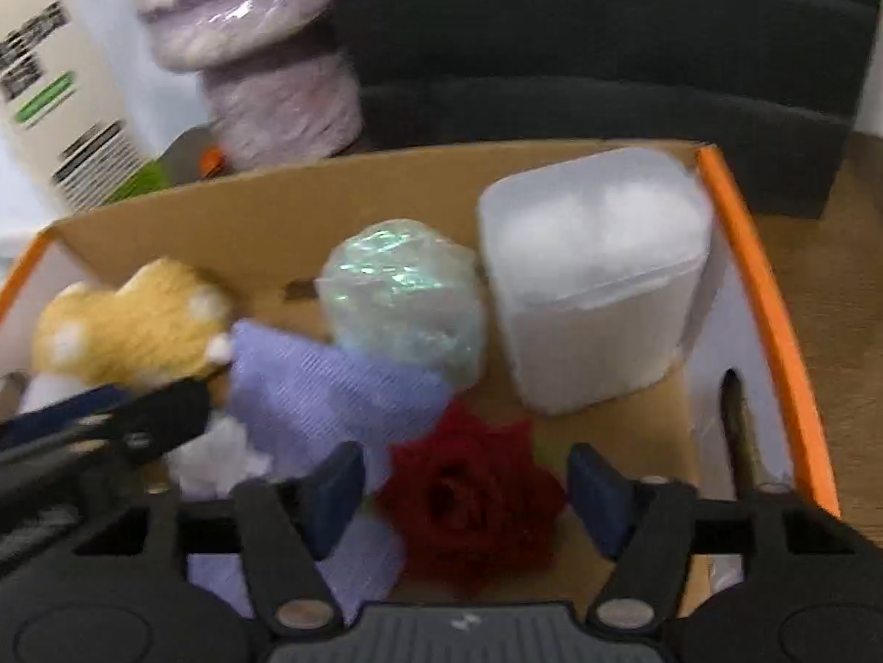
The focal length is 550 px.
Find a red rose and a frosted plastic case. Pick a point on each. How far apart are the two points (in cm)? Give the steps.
Red rose: pixel (473, 500), depth ≈ 15.8 cm
Frosted plastic case: pixel (594, 280), depth ≈ 15.5 cm
Gap across the image ≈ 7.4 cm
Depth gap = 15.8 - 15.5 = 0.3 cm
Distance = √(gap across the image² + depth gap²) = √(7.4² + 0.3²) = 7.4 cm
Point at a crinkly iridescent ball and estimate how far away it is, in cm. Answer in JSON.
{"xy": [404, 295], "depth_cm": 18.7}
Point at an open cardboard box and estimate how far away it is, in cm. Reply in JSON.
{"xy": [770, 302], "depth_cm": 13.4}
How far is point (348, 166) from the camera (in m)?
0.203
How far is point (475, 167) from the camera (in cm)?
19.8
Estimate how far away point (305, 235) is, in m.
0.231
